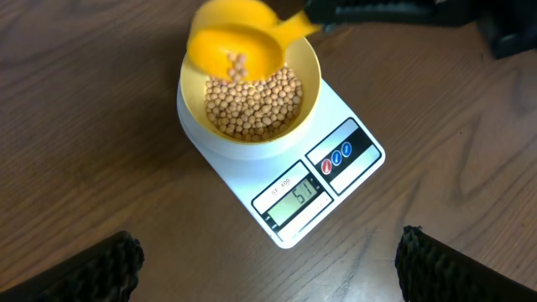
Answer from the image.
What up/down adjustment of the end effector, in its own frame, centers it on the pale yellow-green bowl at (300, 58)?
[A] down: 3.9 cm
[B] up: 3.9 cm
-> [B]
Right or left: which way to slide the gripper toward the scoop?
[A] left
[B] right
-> [A]
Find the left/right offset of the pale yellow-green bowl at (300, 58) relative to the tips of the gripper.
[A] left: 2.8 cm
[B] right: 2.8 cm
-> [B]
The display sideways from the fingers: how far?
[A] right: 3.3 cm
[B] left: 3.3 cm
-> [A]
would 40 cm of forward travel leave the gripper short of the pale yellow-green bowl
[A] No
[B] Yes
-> [A]
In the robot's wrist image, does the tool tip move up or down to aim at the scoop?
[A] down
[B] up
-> [B]
